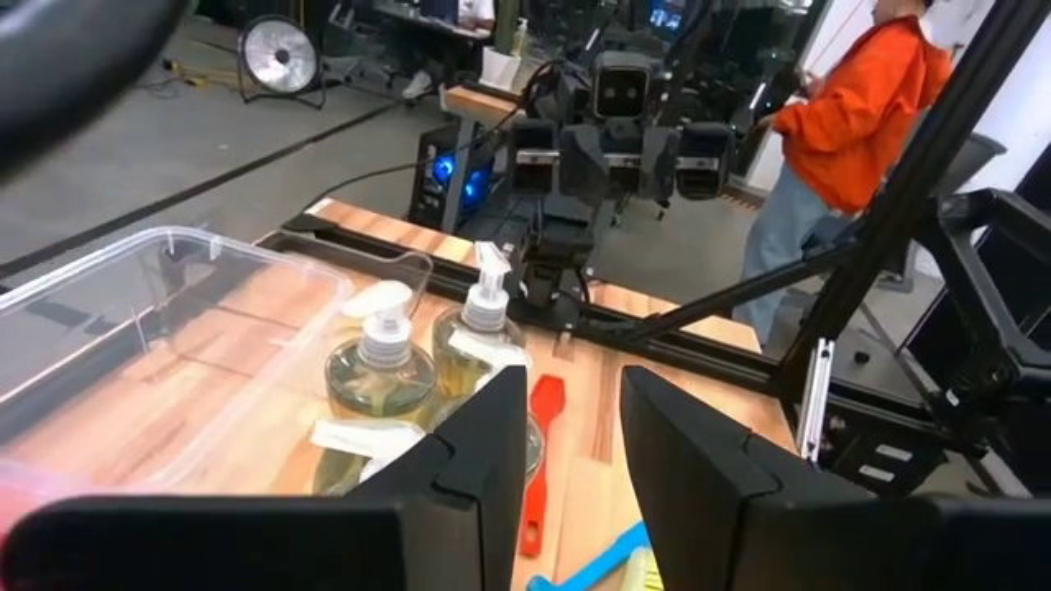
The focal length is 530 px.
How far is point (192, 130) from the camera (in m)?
3.277
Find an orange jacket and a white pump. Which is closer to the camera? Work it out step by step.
Orange jacket: at (844, 130), depth ≈ 154.6 cm
White pump: at (385, 350), depth ≈ 28.1 cm
Depths: 28.1 < 154.6
Closer to the camera: white pump
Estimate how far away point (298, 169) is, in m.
3.127
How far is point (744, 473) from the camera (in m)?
0.063
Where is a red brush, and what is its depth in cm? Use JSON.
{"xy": [549, 391], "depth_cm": 59.2}
